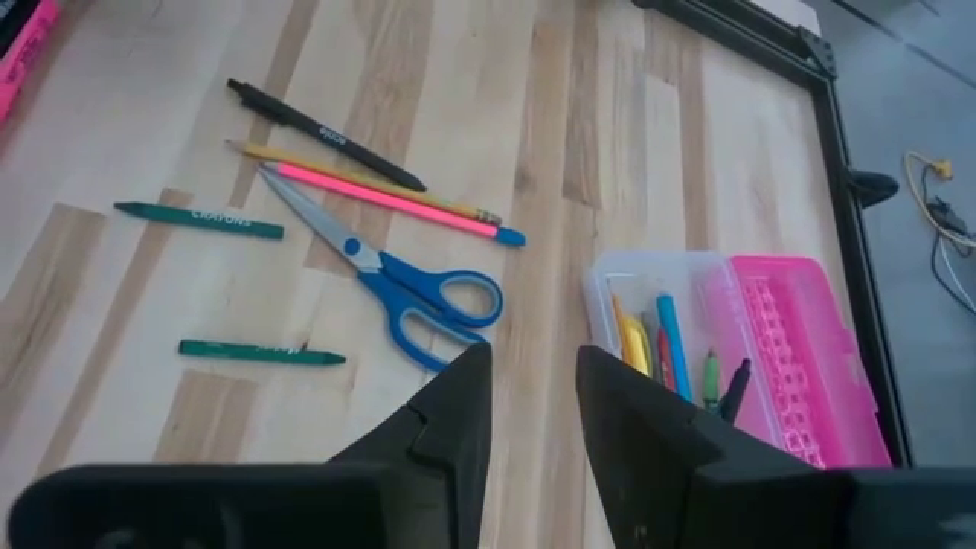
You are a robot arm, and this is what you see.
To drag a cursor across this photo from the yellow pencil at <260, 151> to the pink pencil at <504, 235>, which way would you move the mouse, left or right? right
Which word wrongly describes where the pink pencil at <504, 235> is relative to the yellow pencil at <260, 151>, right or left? left
